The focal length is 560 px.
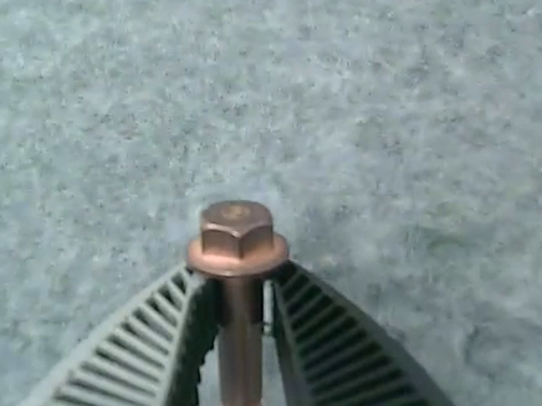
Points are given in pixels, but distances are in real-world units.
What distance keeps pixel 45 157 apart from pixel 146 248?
44 mm

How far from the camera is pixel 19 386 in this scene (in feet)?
0.489

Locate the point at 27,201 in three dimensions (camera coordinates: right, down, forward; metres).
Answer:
(-0.072, 0.000, 0.169)

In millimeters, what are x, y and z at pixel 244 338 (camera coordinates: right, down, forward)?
(-6, 29, 118)

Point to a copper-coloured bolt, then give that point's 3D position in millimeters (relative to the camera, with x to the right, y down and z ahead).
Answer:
(240,241), at (-6, 8, 112)

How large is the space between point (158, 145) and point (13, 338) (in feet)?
0.224

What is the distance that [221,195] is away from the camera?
0.170m

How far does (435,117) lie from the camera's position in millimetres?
180

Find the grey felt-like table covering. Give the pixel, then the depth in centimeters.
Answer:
(449, 51), 18.9 centimeters

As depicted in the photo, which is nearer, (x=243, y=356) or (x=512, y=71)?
(x=243, y=356)

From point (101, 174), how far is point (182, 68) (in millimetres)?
44

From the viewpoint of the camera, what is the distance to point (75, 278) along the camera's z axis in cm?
16.0

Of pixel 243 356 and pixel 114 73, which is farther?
pixel 114 73

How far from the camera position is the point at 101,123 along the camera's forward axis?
7.04 inches

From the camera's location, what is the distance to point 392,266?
162 millimetres

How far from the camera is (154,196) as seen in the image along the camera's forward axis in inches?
6.69

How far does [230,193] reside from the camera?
0.170 m

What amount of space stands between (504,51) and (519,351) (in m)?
0.100
